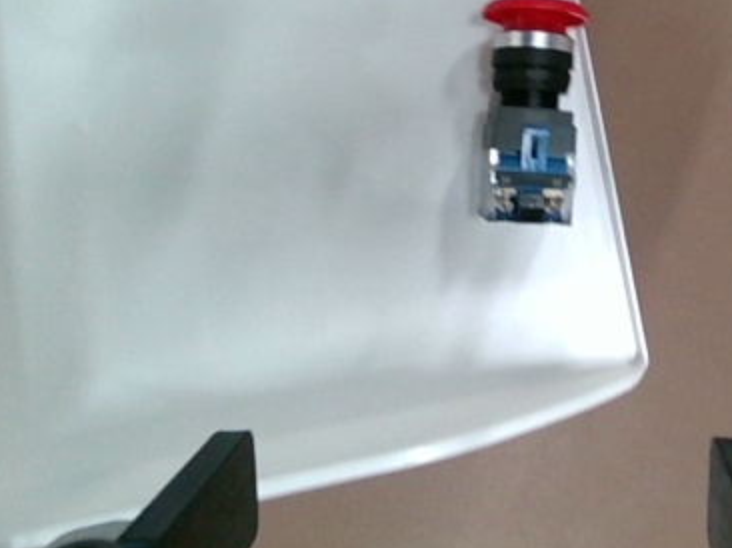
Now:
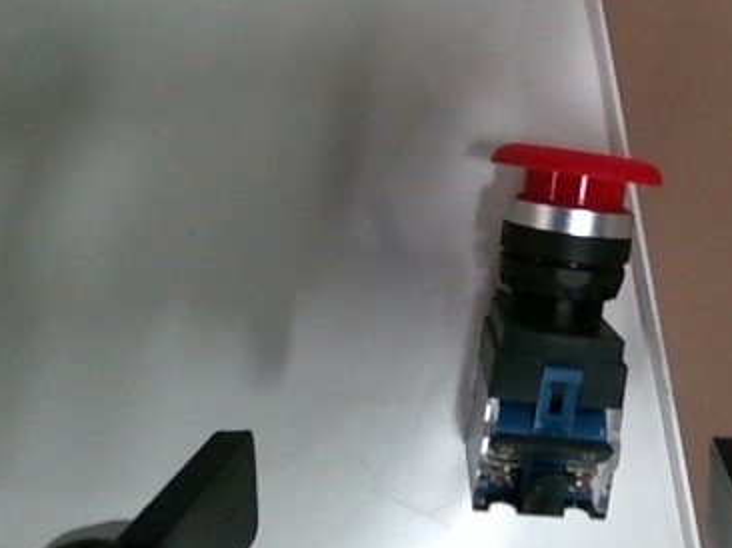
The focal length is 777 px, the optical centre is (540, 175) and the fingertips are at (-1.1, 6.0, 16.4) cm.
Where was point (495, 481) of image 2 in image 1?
[500, 207]
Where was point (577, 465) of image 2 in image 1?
[550, 191]
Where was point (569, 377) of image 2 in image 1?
[540, 134]
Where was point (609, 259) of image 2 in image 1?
[558, 62]
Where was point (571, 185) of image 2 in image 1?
[531, 16]
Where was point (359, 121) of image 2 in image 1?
[397, 11]
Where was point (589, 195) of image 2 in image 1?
[543, 22]
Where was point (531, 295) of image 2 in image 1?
[513, 89]
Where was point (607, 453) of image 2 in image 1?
[568, 181]
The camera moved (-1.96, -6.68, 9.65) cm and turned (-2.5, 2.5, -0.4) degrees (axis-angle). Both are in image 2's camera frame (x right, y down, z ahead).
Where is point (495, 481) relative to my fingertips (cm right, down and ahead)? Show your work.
In image 1: (500, 207)
Lens distortion: small
Corrected for the turn = (500, 207) rotated by (2.5, -2.5, 0.4) degrees = (466, 173)
Shift in y = 173 - 481 = -308 px
Pixels from centre = 173 - 175 = -2 px
Depth = (focal length * move down - pixels from centre * move ahead) / shift = (777 * (-6.68) - (-2) * 9.65) / (-308) = (-5190.36 - (-19.3)) / (-308) = -5171.06 / (-308) = 16.8 cm
Right of the camera = (x - centre x) * depth / focal length = (495 - 540) * 16.8 / 777 = -1.0 cm
Down from the camera = (y - centre y) * depth / focal length = (481 - 175) * 16.8 / 777 = 6.6 cm
Offset = (right, down, depth) - fingertips = (-1.0, 6.6, 16.8) - (-1.1, 6.0, 16.4) = (0.1, 0.6, 0.4) cm
Between the fingers? yes
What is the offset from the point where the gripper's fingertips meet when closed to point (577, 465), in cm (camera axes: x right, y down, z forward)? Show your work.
In image 1: (550, 191)
Lens distortion: small
Corrected for the turn = (550, 191) rotated by (2.5, -2.5, 0.4) degrees = (516, 157)
Shift in y = 157 - 465 = -308 px
Pixels from centre = 157 - 175 = -18 px
Depth = (focal length * move down - pixels from centre * move ahead) / shift = (777 * (-6.68) - (-18) * 9.65) / (-308) = (-5190.36 - (-173.7)) / (-308) = -5016.66 / (-308) = 16.3 cm
Right of the camera = (x - centre x) * depth / focal length = (577 - 540) * 16.3 / 777 = 0.8 cm
Down from the camera = (y - centre y) * depth / focal length = (465 - 175) * 16.3 / 777 = 6.1 cm
Offset = (right, down, depth) - fingertips = (0.8, 6.1, 16.3) - (-1.1, 6.0, 16.4) = (1.9, 0.1, -0.1) cm
Between the fingers? yes
